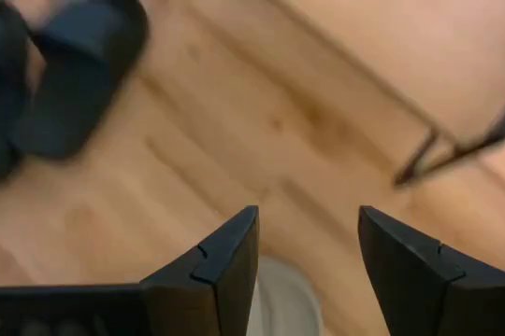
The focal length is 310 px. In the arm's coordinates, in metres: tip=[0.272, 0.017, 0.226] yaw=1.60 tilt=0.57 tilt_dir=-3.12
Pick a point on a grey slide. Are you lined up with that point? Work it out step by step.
Grey slide: at (284, 298)
Spot straight below the gripper: (295, 230)
Error right in the picture ≈ -0.011 m
Error up in the picture ≈ -0.074 m
Picture right, in the arm's axes = (cos(yaw), sin(yaw)) = (cos(1.60), sin(1.60)) = (-0.029, 1.000)
Picture up, in the arm's axes = (-sin(yaw), cos(yaw)) = (-1.000, -0.029)
Move = error right * picture right + error up * picture up = -0.011 * (-0.029, 1.000) + (-0.074) * (-1.000, -0.029) = (0.074, -0.009) m
New position = tip + move = (0.272, 0.017) + (0.074, -0.009) = (0.346, 0.008) m
Length of the move = sqrt(0.074^2 + (-0.009)^2) = 0.075 m
Lined up (within 0.02 m)? 0.075 >= 0.02, so no
